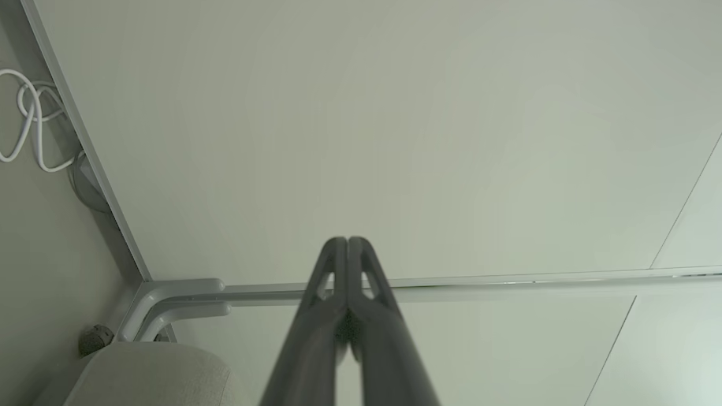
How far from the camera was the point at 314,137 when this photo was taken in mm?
695

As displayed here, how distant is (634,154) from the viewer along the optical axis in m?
0.73

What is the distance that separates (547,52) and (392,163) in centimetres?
31.0

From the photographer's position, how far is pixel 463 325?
95.2 cm

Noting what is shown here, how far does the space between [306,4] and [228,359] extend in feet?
2.89

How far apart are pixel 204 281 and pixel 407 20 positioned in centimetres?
67.9

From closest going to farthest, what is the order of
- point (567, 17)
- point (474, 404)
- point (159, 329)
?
point (567, 17)
point (159, 329)
point (474, 404)

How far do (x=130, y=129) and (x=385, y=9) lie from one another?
47.9cm

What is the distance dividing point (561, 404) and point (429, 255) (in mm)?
744

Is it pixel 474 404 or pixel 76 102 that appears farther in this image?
pixel 474 404

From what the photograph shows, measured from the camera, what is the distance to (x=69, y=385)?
548mm

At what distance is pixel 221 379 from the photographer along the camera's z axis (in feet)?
1.97

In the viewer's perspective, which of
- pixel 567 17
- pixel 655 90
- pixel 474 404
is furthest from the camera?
pixel 474 404

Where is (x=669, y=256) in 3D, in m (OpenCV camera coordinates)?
(0.701, 0.121, 0.858)

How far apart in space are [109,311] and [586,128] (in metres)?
1.03

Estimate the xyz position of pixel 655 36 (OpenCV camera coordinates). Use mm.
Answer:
(476, -270, 622)

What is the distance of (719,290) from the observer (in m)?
0.89

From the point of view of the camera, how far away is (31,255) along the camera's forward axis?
0.62 metres

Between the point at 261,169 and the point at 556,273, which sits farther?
the point at 556,273

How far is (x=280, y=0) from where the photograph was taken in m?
0.58

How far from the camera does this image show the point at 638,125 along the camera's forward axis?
0.70 m

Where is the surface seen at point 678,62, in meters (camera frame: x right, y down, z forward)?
(0.534, -0.237, 0.644)

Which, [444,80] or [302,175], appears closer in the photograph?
[444,80]
